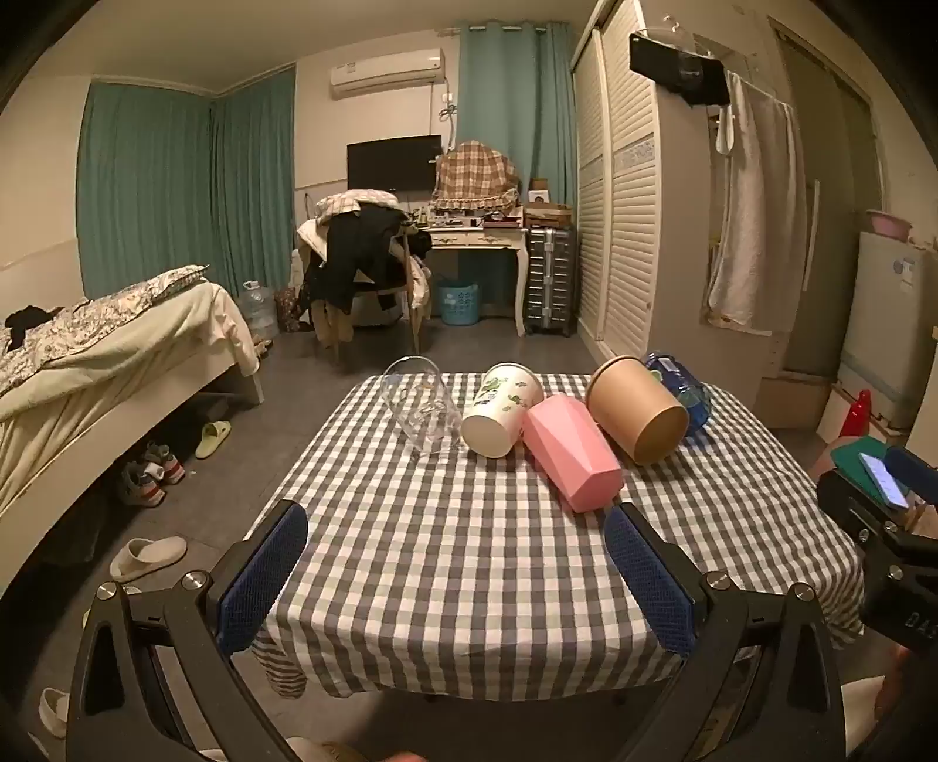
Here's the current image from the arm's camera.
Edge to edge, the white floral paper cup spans 52 mm.
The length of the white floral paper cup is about 100 mm.
